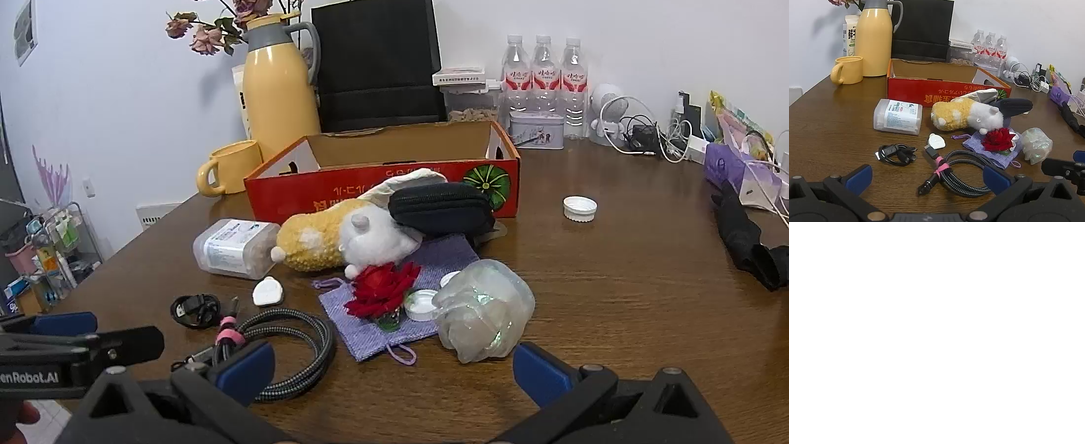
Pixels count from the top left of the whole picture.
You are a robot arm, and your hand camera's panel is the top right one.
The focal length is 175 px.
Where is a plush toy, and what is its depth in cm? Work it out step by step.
Pixel: (964, 115)
Edge pixels: (931, 111), (1003, 119)
Span in the image = √((1003 − 931)² + (119 − 111)²) = 72 px
Actual span ≈ 12.9 cm
Depth = focal length × actual span ÷ span in the image = 175 × 12.9 ÷ 72 = 31.4 cm
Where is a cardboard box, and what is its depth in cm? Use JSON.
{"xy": [941, 86], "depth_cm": 39.2}
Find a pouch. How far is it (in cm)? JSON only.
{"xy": [993, 151], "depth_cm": 28.4}
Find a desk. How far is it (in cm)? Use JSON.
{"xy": [812, 130], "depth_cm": 28.5}
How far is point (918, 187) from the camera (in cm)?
21.7
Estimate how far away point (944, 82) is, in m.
0.39
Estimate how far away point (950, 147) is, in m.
0.29
